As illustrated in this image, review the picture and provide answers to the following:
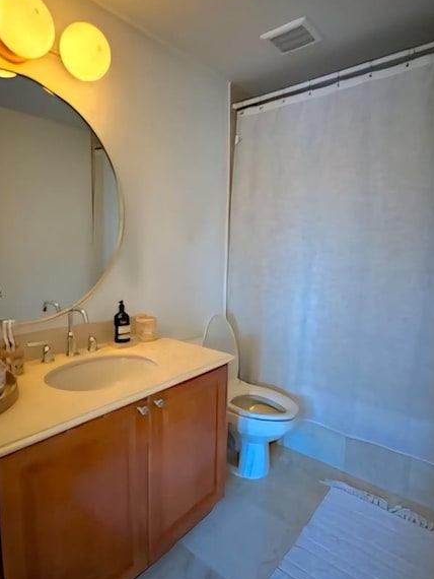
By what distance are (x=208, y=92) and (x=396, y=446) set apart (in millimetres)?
2169

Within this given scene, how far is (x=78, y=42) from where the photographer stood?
133 cm

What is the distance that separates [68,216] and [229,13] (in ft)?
3.68

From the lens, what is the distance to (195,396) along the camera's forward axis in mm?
1399

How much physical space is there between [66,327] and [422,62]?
196 centimetres

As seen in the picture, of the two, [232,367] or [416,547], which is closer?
[416,547]

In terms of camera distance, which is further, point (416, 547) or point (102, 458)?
point (416, 547)

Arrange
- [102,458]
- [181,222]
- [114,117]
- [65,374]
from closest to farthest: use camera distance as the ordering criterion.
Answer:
[102,458] < [65,374] < [114,117] < [181,222]

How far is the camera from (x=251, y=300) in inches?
91.2

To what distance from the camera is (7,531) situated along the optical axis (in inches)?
33.3

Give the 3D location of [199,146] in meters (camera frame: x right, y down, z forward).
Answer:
(-0.11, -0.81, 2.07)

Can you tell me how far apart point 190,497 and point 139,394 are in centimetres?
62

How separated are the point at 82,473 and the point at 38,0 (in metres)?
1.51

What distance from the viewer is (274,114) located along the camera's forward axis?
6.99 feet

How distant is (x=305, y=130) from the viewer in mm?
2040

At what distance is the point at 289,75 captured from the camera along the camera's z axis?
2.13 meters

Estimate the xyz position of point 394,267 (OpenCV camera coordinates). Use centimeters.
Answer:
(87, -11, 183)

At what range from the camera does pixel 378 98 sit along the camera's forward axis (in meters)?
1.82

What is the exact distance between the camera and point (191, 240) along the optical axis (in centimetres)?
208

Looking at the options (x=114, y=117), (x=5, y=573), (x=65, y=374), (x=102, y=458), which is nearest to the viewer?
(x=5, y=573)

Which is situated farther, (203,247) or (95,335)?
(203,247)

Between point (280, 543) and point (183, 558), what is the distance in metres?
0.43

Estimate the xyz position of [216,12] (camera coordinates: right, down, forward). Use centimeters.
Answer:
(-1, -119, 157)
